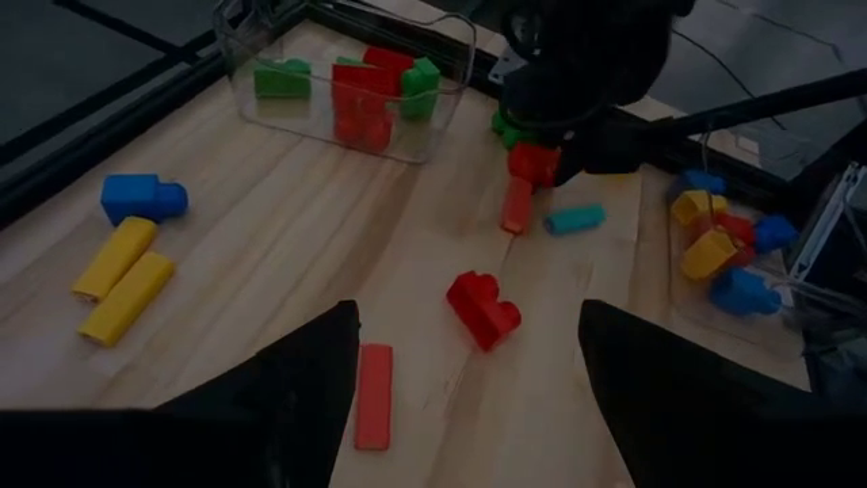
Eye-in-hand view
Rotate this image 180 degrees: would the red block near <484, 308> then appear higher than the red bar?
No
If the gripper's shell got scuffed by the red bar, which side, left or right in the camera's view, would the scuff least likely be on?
Right
